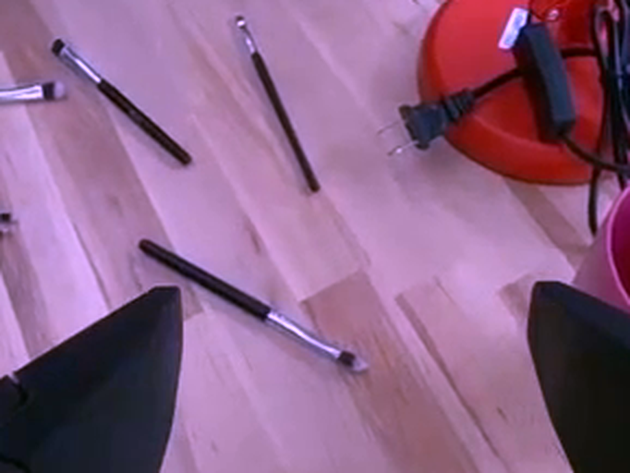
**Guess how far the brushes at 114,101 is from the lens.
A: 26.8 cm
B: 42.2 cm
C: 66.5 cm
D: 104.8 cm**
B

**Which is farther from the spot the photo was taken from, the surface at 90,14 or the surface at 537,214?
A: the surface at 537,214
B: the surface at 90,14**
B

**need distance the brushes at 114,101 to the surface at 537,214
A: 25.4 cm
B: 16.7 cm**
A

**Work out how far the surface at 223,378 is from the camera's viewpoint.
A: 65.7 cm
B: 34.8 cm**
B

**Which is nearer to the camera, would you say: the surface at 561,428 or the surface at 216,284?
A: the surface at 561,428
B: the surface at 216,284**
A

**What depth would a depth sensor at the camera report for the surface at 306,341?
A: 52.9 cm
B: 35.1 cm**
B

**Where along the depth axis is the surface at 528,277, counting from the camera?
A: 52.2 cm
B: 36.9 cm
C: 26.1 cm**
B

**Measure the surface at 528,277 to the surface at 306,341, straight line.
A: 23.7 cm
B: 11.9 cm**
B

